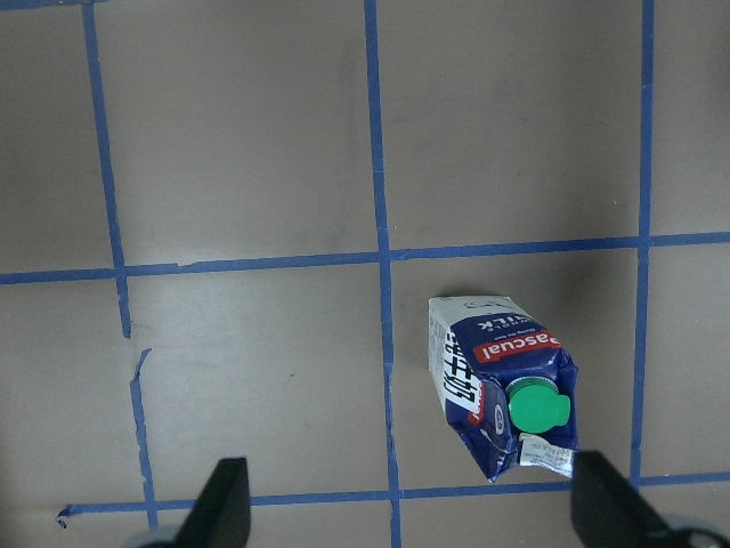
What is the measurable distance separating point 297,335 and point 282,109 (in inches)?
8.10

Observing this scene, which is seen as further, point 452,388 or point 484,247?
point 484,247

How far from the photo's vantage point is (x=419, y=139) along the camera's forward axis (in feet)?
1.53

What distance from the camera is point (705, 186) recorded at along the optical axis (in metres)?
0.47

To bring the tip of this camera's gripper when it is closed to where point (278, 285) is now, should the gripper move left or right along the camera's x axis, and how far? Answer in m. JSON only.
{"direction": "left", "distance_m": 0.097}

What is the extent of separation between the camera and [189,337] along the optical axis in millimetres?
499

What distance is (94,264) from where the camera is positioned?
0.49 metres

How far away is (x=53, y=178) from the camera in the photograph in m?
0.47

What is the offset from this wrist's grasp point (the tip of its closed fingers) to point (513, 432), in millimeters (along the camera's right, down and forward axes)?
(74, 36, 154)

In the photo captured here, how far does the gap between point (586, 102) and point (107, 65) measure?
0.42 meters

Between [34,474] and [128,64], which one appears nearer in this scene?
[128,64]

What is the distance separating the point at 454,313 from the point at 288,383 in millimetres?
188

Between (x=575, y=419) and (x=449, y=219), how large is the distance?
219 mm

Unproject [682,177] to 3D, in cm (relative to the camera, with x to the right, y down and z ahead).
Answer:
(27.9, -8.3, 47.2)

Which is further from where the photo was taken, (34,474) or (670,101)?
(34,474)

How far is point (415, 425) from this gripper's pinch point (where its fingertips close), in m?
0.37

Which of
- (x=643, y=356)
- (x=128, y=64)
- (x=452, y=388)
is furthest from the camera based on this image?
(x=643, y=356)

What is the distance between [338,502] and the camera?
1.732ft

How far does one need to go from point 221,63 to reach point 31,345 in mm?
320

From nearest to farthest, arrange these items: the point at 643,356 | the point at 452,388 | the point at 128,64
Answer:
the point at 452,388
the point at 128,64
the point at 643,356

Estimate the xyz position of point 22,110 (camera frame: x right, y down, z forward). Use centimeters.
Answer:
(-30.8, -14.1, 46.2)

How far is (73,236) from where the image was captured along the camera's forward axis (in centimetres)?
48.2

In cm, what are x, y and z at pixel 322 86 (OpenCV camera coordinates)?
(-4.3, -16.0, 45.9)

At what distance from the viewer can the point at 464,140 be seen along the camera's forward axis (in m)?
0.47

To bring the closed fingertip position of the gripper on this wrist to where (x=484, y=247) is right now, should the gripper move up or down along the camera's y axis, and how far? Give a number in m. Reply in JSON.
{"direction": "up", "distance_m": 0.081}

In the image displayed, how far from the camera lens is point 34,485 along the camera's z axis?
525mm

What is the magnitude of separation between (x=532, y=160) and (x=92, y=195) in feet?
1.30
